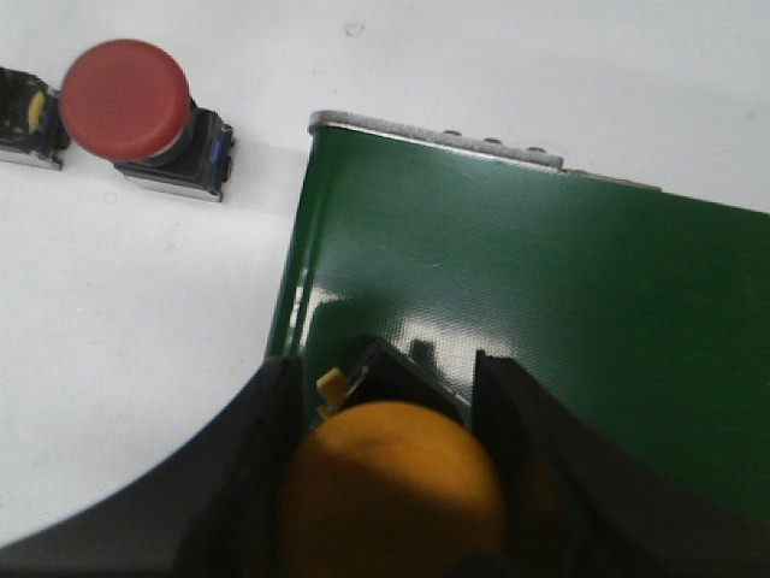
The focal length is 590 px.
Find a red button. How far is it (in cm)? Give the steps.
Pixel: (124, 101)
Endpoints: (60, 100), (189, 100)
Size in the image = 189 − 60 = 129 px
Actual size ≈ 3.7 cm
Depth = focal length × actual size ÷ size in the image = 590 × 3.7 ÷ 129 = 16.9 cm
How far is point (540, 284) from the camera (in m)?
0.181
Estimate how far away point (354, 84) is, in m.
0.261
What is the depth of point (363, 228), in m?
0.181
